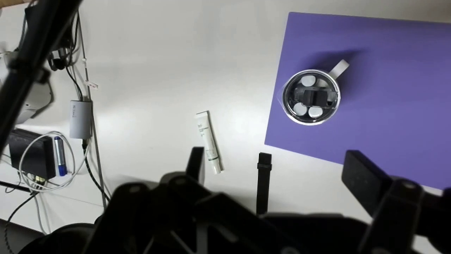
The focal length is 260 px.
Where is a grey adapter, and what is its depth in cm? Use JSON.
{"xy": [80, 120], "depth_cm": 70.2}
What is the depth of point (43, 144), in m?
0.794
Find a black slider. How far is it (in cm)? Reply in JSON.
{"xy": [315, 98], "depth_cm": 39.4}
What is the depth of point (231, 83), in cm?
54.7
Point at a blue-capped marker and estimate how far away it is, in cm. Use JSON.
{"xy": [60, 155], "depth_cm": 79.5}
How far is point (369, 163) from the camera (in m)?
0.138
